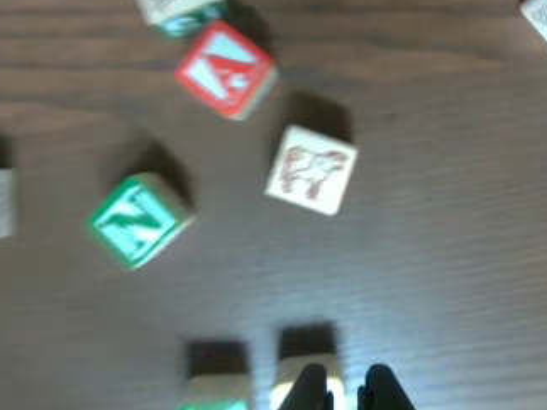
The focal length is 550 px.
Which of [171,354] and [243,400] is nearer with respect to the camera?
[243,400]

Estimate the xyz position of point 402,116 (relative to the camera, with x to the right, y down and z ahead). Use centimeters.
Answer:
(6.1, -4.2, 25.4)

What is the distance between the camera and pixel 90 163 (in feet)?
0.874

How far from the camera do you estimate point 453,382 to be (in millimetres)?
264

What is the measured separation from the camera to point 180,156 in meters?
0.263

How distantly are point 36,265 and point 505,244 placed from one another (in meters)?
0.223

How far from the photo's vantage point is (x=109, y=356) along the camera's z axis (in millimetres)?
274

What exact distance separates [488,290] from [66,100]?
0.218 meters

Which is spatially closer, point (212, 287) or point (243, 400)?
point (243, 400)

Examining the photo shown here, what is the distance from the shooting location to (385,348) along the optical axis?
0.869 ft

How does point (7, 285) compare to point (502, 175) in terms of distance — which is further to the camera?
point (7, 285)

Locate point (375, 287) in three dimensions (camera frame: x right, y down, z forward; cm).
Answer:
(4.9, 4.0, 26.2)

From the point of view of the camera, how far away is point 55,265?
272 millimetres

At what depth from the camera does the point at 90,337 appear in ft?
0.899

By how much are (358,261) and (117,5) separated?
0.531ft

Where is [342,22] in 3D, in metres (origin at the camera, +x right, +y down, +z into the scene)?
(0.033, -0.084, 0.252)

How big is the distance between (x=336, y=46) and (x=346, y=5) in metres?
0.019

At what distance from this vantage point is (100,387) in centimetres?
27.6

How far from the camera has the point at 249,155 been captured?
26.1 centimetres

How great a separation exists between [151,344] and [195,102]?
0.117 metres

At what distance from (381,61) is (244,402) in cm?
16.5
